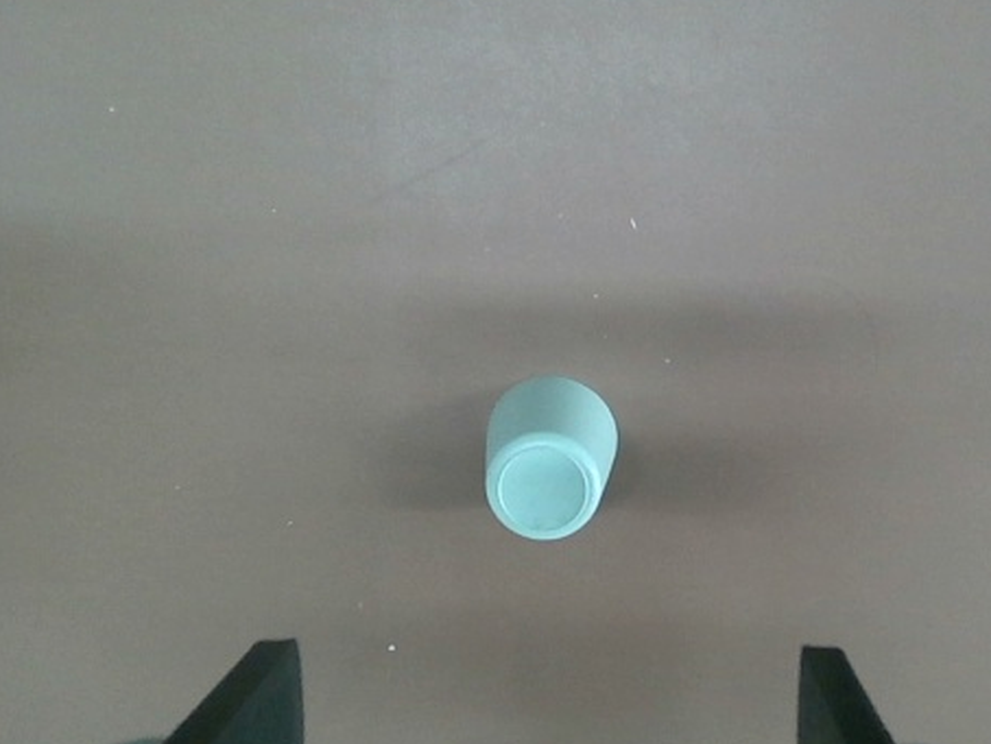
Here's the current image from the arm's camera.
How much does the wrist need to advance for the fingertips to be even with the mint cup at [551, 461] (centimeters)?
24.6 cm
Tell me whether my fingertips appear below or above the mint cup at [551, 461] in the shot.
Below
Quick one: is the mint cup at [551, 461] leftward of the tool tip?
Yes
